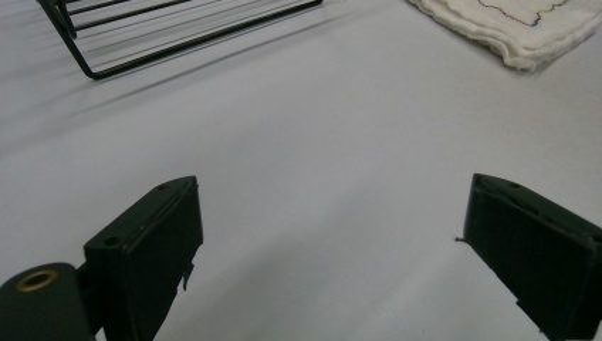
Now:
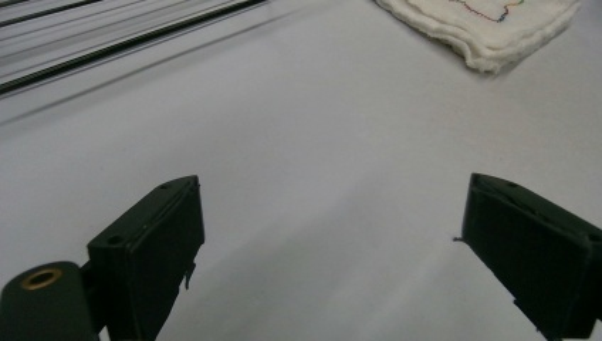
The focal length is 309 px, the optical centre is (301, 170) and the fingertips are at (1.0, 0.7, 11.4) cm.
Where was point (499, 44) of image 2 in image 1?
[534, 45]
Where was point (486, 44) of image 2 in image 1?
[523, 45]
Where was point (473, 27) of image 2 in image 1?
[510, 30]
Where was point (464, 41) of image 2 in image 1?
[503, 42]
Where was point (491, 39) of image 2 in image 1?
[527, 40]
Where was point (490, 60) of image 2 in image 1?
[527, 59]
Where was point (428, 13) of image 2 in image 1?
[467, 18]
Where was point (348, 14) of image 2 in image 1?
[393, 18]
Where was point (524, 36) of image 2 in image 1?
[557, 38]
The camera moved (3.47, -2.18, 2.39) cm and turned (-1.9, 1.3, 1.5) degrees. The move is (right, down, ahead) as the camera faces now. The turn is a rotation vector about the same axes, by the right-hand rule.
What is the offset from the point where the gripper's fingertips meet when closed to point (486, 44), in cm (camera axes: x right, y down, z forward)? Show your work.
In image 1: (523, 45)
Lens distortion: small
Without the rotation = (523, 45) rotated by (1.9, -1.3, -1.5) degrees = (512, 29)
Disparity in x = 512 - 486 = 26 px
Pixels from centre = 512 - 301 = 211 px
Depth = (focal length · move right - pixels from centre · move ahead) / disparity = (309 · 3.47 - 211 · 2.39) / 26 = (1072.23 - 504.29) / 26 = 567.94 / 26 = 21.8 cm
Right of the camera ≈ 13.2 cm
Down from the camera ≈ -9.0 cm
Offset = (right, down, depth) - fingertips = (13.2, -9.0, 21.8) - (1.0, 0.7, 11.4) = (12.2, -9.7, 10.4) cm
Is that point where the fingertips would close? no
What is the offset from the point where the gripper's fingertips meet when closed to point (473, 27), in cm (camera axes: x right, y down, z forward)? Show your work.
In image 1: (510, 30)
Lens distortion: small
Without the rotation = (510, 30) rotated by (1.9, -1.3, -1.5) degrees = (499, 14)
Disparity in x = 499 - 473 = 26 px
Pixels from centre = 499 - 301 = 198 px
Depth = (focal length · move right - pixels from centre · move ahead) / disparity = (309 · 3.47 - 198 · 2.39) / 26 = (1072.23 - 473.22) / 26 = 599.01 / 26 = 23.0 cm
Right of the camera ≈ 12.9 cm
Down from the camera ≈ -10.8 cm
Offset = (right, down, depth) - fingertips = (12.9, -10.8, 23.0) - (1.0, 0.7, 11.4) = (11.9, -11.5, 11.6) cm
Is that point where the fingertips would close? no
